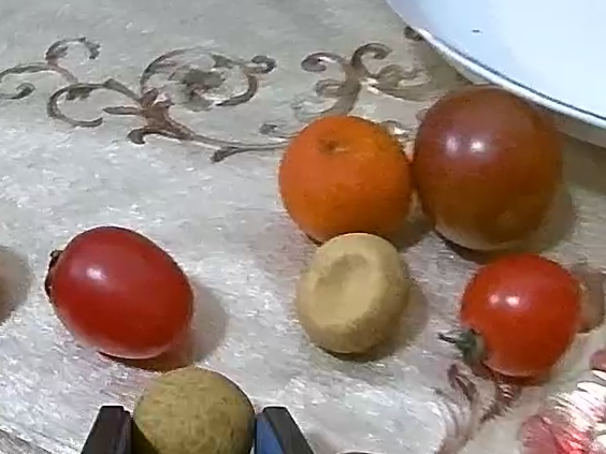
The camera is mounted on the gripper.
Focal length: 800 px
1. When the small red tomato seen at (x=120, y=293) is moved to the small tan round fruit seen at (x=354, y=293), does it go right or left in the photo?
right
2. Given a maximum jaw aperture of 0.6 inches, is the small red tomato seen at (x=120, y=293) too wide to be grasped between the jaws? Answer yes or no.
yes
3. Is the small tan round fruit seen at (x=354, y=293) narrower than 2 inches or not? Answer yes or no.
yes
